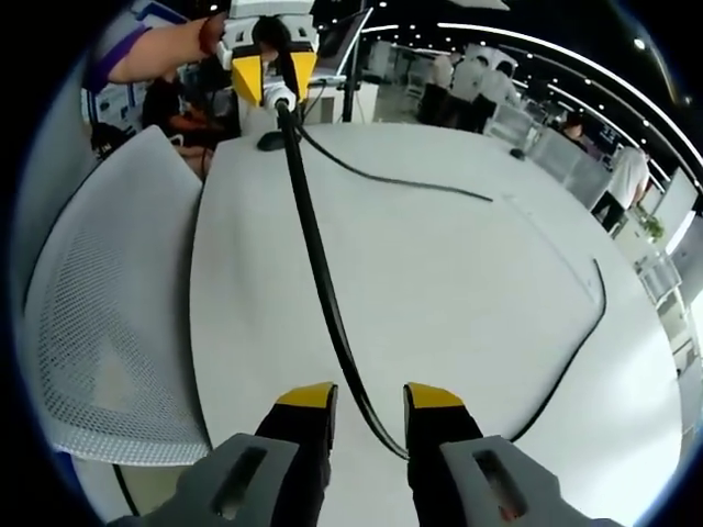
Prompt: 80 millimetres — is the spot at (280, 104) closer than that to the camera?
Response: No

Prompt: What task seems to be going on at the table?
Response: Two grippers appear to be handling a long black cable above a white table.

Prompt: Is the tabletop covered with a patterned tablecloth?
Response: No, it's plain white

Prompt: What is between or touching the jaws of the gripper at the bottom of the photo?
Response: A black cable

Prompt: Estimate the true distance between the spot at (272, 253) and the spot at (280, 104). Measure in millimeters. Answer in a sentence.
Response: I get 173 millimetres.

Prompt: So how much further back is the spot at (481, 144) than the spot at (383, 384), then? Measure in millimeters. Tell me briefly.
Response: Looks like 501 millimetres.

Prompt: Order the spot at (281, 137) and the spot at (511, 295) by distance to the camera: which is closest? Tell me briefly.
Response: The spot at (511, 295), I think.

